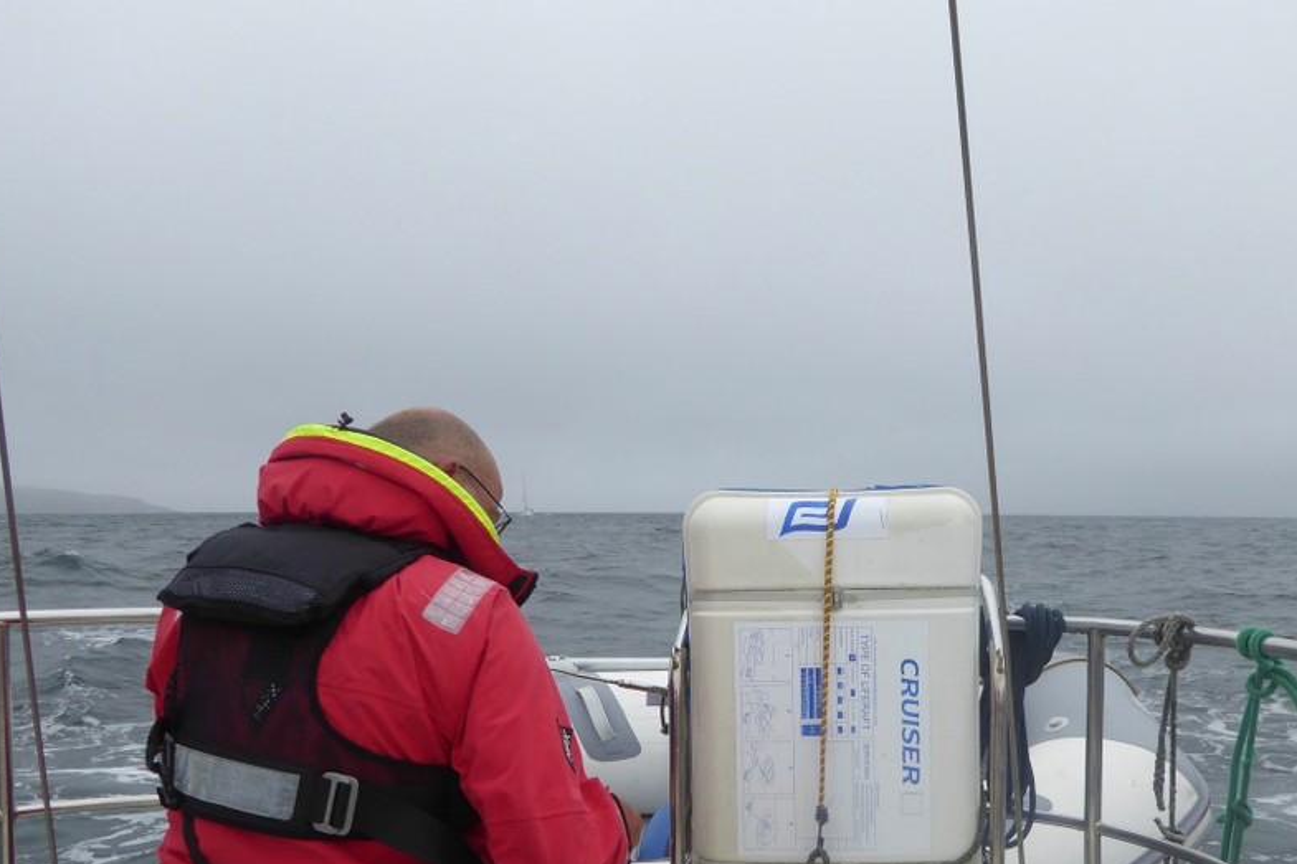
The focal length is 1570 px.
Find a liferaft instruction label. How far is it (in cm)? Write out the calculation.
Pixel: (853, 731)
Endpoints: (831, 626), (838, 859)
Apparent size = √((838 - 831)² + (859 - 626)²) = 233 px
True size ≈ 33.7 cm
Depth = focal length × true size / apparent size = 1570 × 33.7 / 233 = 227.1 cm
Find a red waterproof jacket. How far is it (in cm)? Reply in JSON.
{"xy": [405, 709], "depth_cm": 201.8}
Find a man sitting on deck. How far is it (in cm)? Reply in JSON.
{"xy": [375, 757], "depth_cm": 202.9}
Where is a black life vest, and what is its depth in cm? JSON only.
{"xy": [276, 706], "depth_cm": 202.8}
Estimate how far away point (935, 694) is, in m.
2.249
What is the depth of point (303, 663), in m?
2.021
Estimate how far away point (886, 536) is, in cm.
222.8
